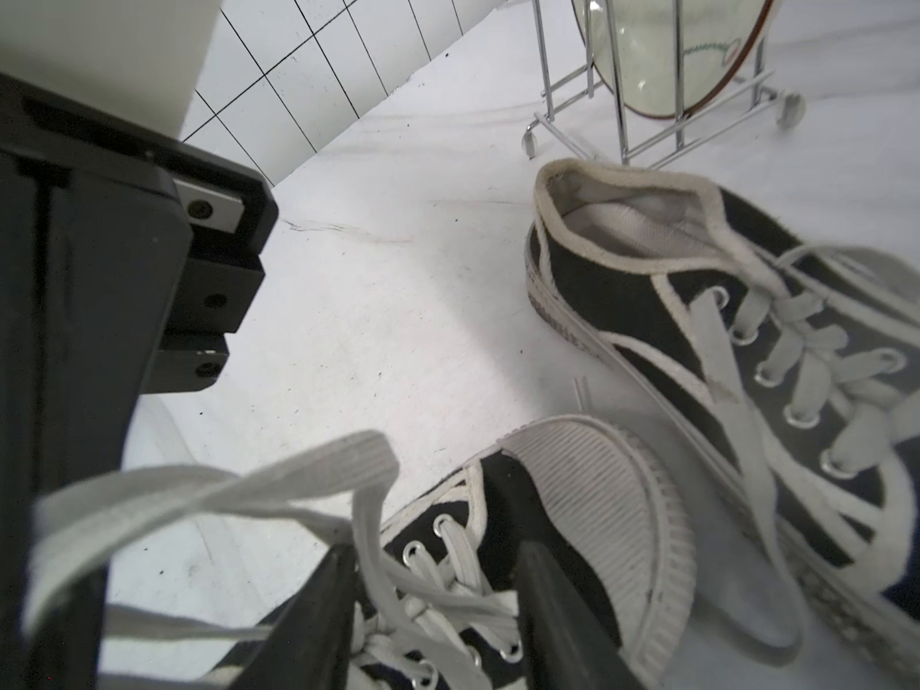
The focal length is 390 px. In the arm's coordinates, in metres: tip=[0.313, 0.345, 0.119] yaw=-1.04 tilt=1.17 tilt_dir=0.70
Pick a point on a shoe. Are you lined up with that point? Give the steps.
Shoe: pixel (832, 398)
Spot straight below the gripper: (495, 598)
Gap right in the image: about 0.117 m
Gap up in the image: about 0.046 m
Image right, in the arm's axes = (cos(yaw), sin(yaw)) = (cos(-1.04), sin(-1.04)) = (0.506, -0.862)
Image up, in the arm's axes = (-sin(yaw), cos(yaw)) = (0.862, 0.506)
Move = gap right * image right + gap up * image up = 0.117 * (0.506, -0.862) + 0.046 * (0.862, 0.506) = (0.099, -0.078) m
New position = tip + move = (0.313, 0.345) + (0.099, -0.078) = (0.412, 0.267) m
Distance to move = sqrt(0.099^2 + (-0.078)^2) = 0.126 m
Lined up (within 0.02 m)? 0.126 >= 0.02, so no
